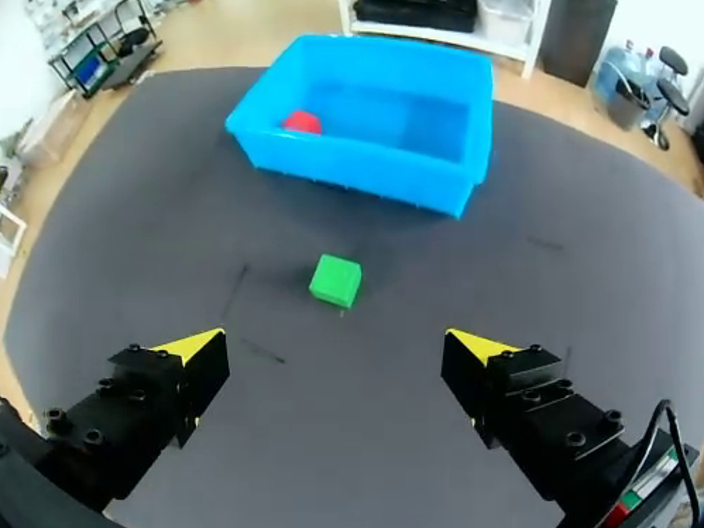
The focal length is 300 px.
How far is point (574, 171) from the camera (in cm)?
26.0
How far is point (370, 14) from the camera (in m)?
1.414
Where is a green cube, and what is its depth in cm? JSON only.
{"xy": [337, 277], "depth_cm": 21.9}
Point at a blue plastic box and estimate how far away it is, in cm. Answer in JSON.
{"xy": [404, 108], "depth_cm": 31.9}
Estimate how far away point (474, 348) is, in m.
0.089
